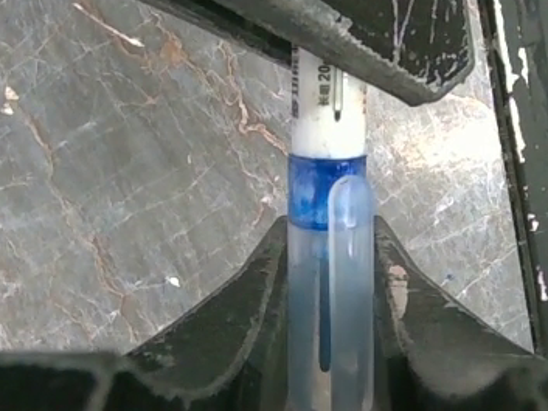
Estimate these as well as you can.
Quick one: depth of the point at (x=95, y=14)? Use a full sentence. The range from the camera to the point at (x=95, y=14) is 29.1cm.
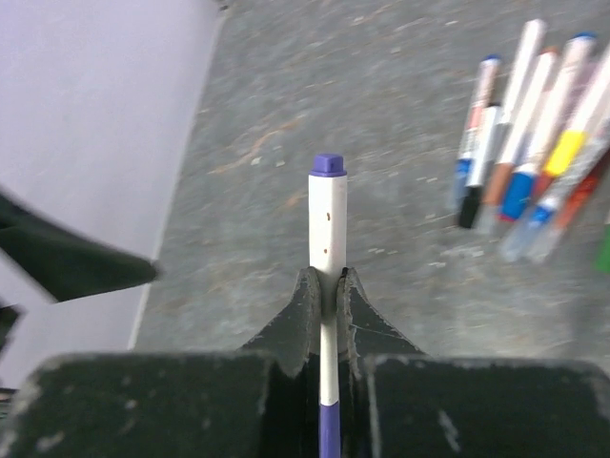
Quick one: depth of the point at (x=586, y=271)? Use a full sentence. The range from the camera to the point at (x=586, y=271) is 25.3cm.
